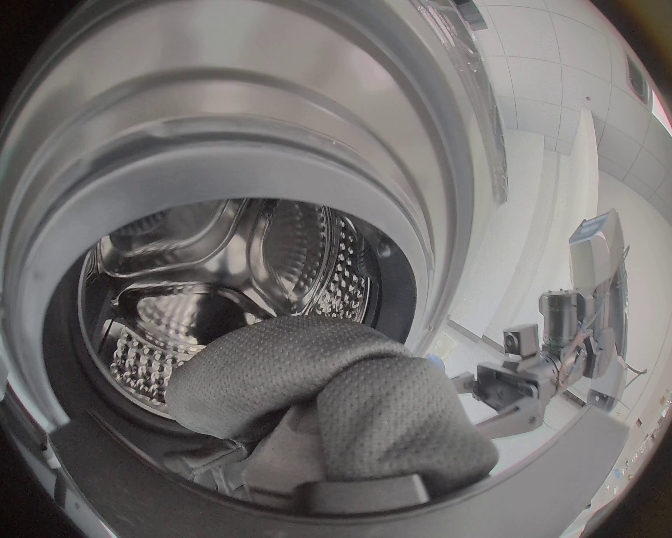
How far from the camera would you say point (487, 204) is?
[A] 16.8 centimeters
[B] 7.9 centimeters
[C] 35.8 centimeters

A

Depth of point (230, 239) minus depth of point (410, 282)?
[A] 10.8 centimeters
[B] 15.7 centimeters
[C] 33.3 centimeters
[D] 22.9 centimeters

B

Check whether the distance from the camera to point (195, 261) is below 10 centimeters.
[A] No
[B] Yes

A

